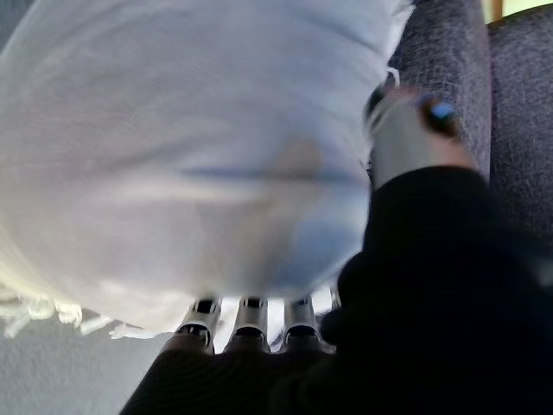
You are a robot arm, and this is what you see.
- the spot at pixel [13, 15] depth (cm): 22.3
